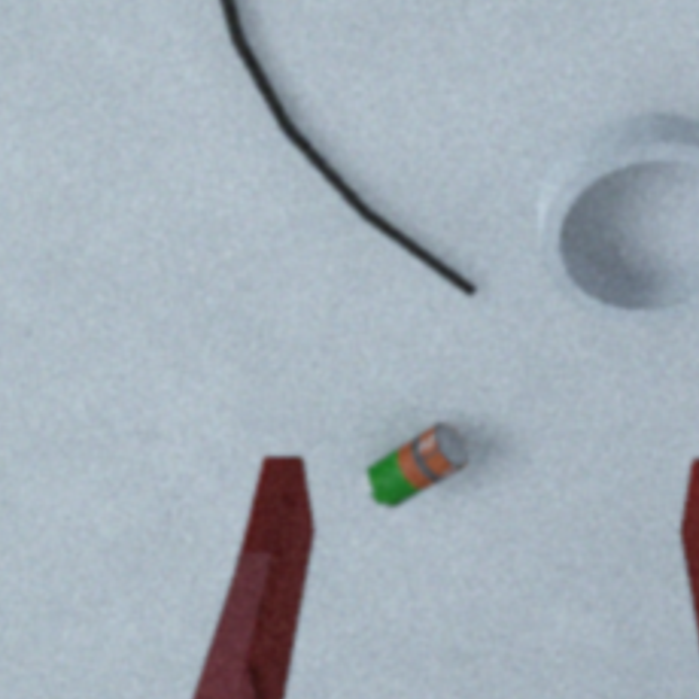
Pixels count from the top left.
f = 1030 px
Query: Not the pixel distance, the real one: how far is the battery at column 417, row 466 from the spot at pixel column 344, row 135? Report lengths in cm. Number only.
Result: 17.9
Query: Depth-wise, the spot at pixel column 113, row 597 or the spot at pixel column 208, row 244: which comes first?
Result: spot at pixel column 208, row 244
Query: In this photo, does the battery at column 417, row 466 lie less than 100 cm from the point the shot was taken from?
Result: Yes
